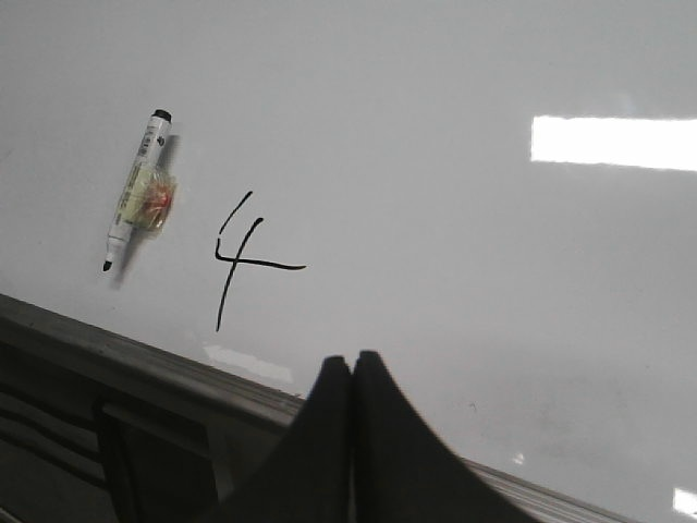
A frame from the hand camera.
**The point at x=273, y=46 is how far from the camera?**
43.0 centimeters

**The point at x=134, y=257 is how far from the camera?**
42.4 centimeters

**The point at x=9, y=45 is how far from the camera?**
59.4 centimeters

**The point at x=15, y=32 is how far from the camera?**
59.6 centimeters

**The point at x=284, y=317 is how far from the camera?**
35.3 centimeters

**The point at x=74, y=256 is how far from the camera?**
45.2 centimeters

